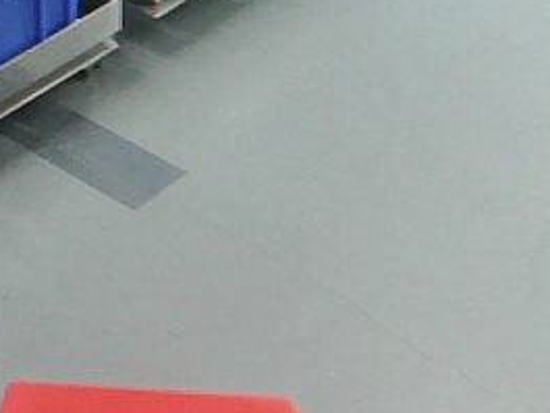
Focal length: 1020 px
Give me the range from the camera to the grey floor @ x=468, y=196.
1.70m
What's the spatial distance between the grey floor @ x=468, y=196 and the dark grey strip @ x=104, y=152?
0.62m
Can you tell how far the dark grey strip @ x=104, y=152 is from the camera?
1.81m
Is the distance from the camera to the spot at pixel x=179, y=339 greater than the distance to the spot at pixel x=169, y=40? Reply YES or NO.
NO
